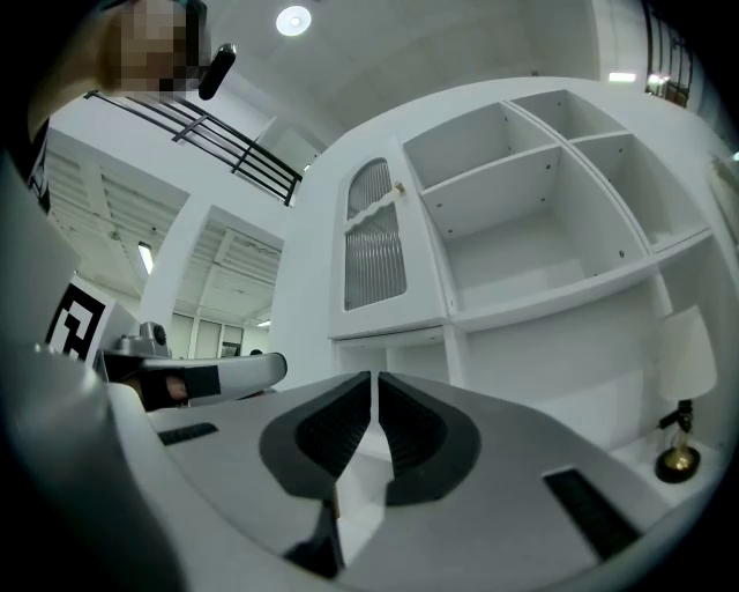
In this image, which is closer: the point at (241,274) or the cabinet door @ (375,249)? Reply in plain English.
Weighing the point at (241,274) against the cabinet door @ (375,249) for camera distance, the nearer is the cabinet door @ (375,249).

In this photo, does the point at (224,251) lie less than 200 in from the point the shot was taken from?
yes

From where this photo was taken, how far away is the point at (381,176)? Reply in plain English.
Measured from the camera, the point at (381,176) is 19 in away.

In this image, which is closer: the point at (237,353) or the point at (499,267)? Reply in plain English.
The nearer to the camera, of the point at (237,353) and the point at (499,267), is the point at (499,267).

